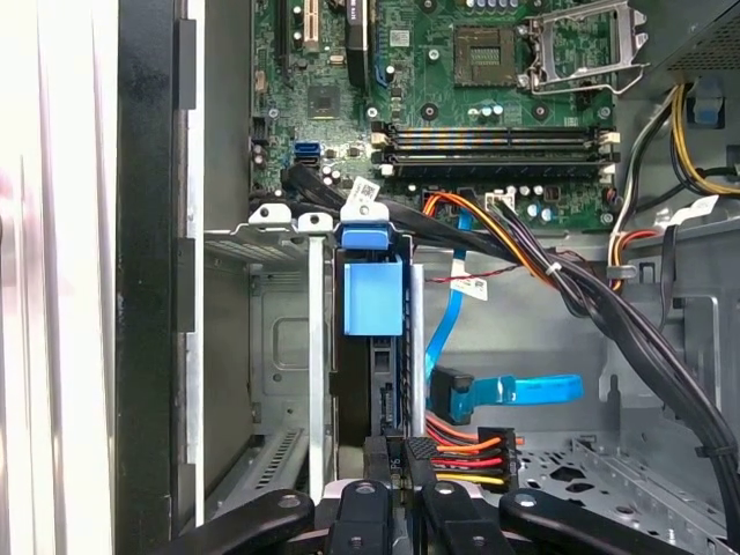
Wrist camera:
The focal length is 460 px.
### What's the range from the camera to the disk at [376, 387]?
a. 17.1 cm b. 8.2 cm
a.

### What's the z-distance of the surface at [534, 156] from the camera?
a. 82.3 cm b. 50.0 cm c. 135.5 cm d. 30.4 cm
d.

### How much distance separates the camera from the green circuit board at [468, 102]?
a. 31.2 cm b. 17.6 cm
a.

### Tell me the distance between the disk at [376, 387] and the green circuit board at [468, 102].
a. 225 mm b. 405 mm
a.

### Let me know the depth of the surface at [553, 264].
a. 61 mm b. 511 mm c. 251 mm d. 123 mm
c.

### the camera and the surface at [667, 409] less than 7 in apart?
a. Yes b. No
b.

